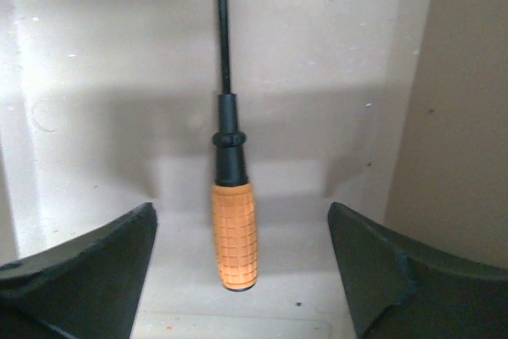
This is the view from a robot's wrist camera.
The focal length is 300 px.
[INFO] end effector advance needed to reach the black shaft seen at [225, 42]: 47 millimetres
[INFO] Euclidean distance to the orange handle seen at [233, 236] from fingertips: 16 millimetres
